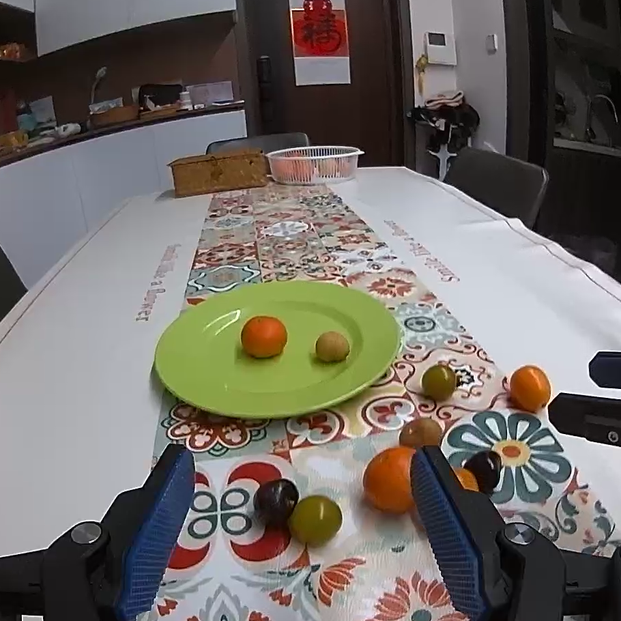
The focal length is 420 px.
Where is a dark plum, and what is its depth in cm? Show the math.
Pixel: (275, 500)
Endpoints: (254, 494), (293, 510)
Size in the image = √((293 - 254)² + (510 - 494)²) = 42 px
Physical size ≈ 2.4 cm
Distance from the camera = focal length × physical size / size in the image = 420 × 2.4 / 42 = 24.0 cm
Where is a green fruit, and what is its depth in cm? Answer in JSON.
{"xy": [314, 519], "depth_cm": 21.4}
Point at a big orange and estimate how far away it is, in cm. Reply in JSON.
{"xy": [390, 478], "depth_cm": 22.1}
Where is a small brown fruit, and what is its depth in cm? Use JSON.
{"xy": [333, 347], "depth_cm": 34.9}
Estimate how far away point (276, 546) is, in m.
0.221
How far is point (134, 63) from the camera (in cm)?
174.5
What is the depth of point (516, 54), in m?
1.436
